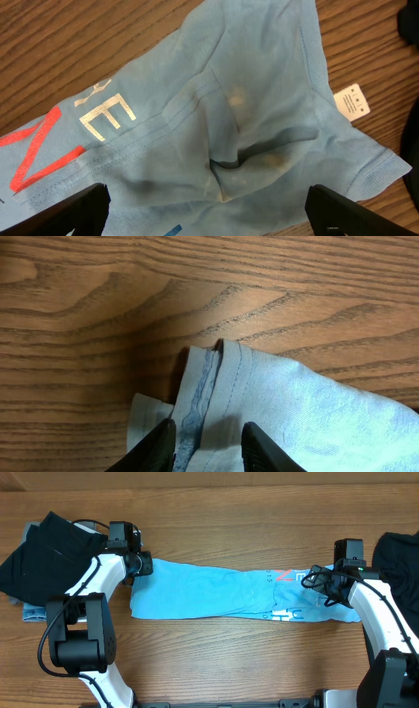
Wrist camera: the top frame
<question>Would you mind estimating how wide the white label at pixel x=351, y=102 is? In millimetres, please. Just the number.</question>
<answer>23</answer>
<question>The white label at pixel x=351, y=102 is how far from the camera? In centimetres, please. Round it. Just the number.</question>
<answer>17</answer>
